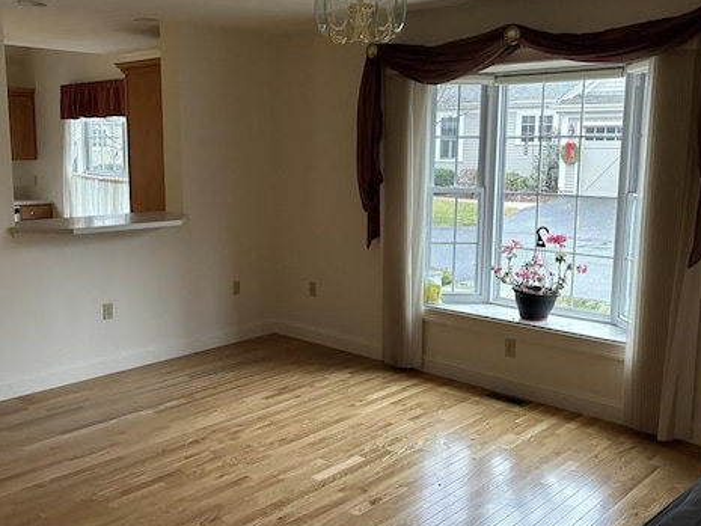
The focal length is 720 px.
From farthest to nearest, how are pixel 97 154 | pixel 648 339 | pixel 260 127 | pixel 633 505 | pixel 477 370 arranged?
pixel 97 154
pixel 260 127
pixel 477 370
pixel 648 339
pixel 633 505

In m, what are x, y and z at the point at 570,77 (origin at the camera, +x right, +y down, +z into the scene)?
(1.25, -1.06, 4.15)

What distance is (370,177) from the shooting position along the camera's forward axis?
15.2 feet

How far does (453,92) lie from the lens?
461 centimetres

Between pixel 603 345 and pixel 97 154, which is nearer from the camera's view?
pixel 603 345

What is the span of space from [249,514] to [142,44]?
432 centimetres

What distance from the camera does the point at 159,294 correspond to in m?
4.87

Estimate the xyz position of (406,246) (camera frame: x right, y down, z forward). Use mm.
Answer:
(355, -107, 4618)

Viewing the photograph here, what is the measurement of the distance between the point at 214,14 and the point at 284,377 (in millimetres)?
2337

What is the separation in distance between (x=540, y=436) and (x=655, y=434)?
572 millimetres

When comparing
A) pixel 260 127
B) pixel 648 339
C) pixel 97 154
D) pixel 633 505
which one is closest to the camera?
pixel 633 505

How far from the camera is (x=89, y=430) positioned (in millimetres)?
3669

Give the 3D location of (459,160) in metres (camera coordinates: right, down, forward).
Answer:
(0.70, -0.66, 4.67)

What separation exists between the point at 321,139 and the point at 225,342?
1.66 meters

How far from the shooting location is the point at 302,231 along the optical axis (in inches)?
213

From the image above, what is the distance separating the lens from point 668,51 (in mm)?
3477

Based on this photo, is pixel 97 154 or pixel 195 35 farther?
pixel 97 154

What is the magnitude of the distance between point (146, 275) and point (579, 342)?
9.07 ft

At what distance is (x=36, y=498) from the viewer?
9.68 feet

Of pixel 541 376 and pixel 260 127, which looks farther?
pixel 260 127

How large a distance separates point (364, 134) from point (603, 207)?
4.98ft

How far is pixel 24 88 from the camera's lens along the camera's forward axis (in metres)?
7.98

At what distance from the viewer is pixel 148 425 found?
12.3 feet
